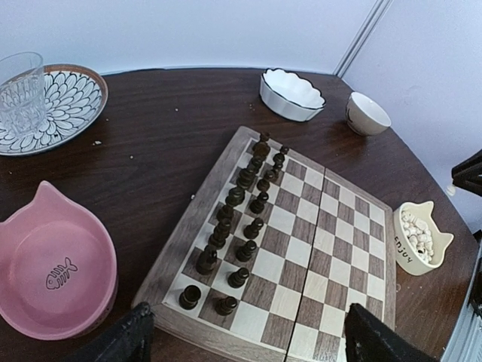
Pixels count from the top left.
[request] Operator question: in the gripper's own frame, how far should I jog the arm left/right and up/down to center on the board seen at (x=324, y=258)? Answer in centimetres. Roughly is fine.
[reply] 8cm to the right, 10cm down
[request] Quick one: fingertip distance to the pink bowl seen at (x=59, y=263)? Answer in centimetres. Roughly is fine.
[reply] 20cm
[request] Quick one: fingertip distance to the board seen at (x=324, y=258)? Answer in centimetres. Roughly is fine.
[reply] 20cm
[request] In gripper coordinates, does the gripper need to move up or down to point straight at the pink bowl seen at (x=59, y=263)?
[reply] down
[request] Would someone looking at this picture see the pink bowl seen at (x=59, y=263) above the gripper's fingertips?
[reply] yes
